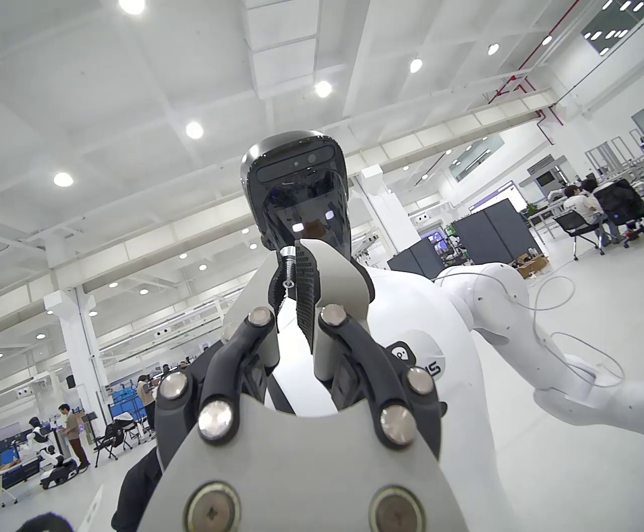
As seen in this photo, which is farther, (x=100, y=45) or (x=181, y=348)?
(x=181, y=348)

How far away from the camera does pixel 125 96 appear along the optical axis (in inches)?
106.54

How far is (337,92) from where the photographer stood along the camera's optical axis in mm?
3888

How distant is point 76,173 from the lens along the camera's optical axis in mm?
3237

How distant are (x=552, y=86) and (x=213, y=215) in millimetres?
8112

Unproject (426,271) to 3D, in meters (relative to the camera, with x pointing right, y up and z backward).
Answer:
(1.791, -0.192, -3.606)

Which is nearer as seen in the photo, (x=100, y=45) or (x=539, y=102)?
(x=100, y=45)

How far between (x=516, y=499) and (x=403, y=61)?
16.768 ft

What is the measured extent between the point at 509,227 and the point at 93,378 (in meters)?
7.658

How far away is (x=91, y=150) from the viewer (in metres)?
3.075

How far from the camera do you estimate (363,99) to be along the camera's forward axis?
4148mm

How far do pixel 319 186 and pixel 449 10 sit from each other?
188.51 inches

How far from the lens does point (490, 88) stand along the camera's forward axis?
16.101 feet

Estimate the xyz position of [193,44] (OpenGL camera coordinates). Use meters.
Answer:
(-1.282, 2.411, -2.568)

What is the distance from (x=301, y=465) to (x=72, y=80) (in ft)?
12.642

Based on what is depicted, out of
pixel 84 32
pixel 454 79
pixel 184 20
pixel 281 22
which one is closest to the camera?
pixel 84 32

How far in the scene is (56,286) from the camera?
4.410 metres

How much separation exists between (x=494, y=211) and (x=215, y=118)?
4476mm

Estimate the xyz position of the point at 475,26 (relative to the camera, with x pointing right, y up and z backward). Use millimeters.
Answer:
(2676, 3686, -3409)

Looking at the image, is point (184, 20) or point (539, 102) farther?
point (539, 102)

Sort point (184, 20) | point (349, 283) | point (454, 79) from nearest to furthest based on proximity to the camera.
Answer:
point (349, 283), point (184, 20), point (454, 79)

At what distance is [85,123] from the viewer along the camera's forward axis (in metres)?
2.751

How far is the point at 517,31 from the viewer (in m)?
3.656
